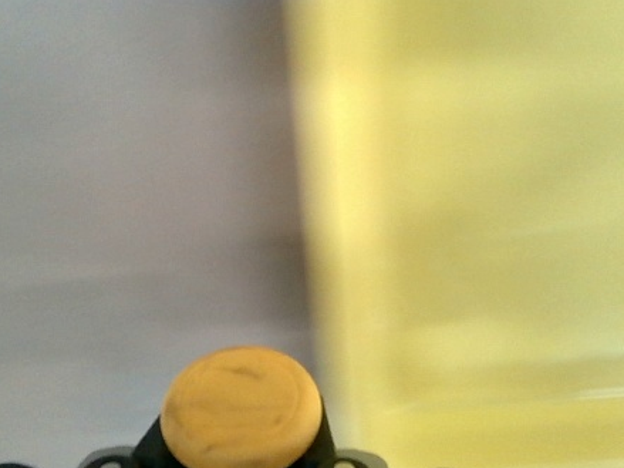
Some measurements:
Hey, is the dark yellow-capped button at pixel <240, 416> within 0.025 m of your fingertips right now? nope
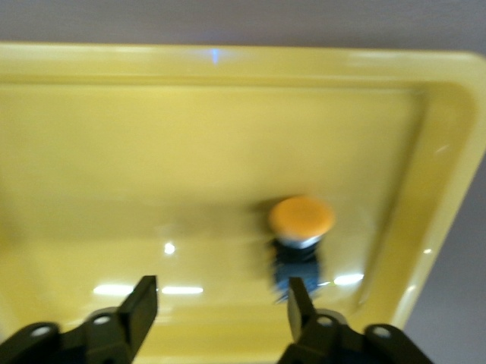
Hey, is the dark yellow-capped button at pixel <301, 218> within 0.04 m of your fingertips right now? nope
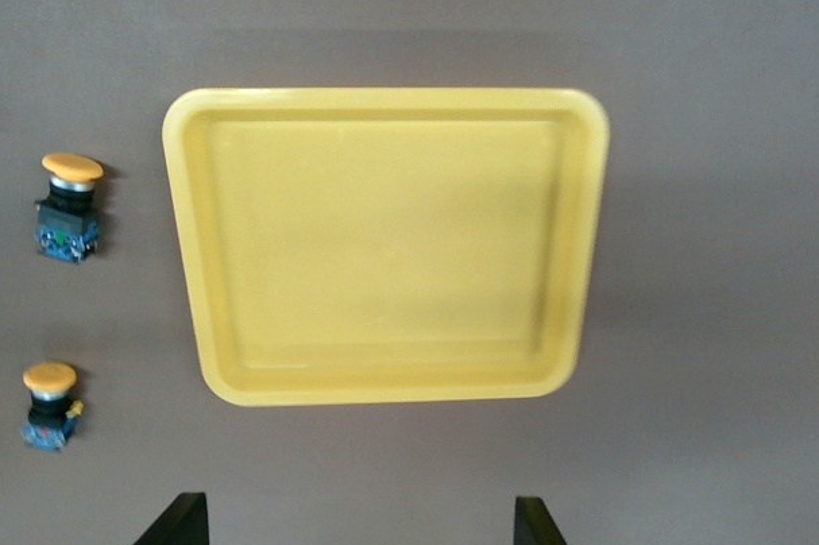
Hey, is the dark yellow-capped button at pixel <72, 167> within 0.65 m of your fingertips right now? yep
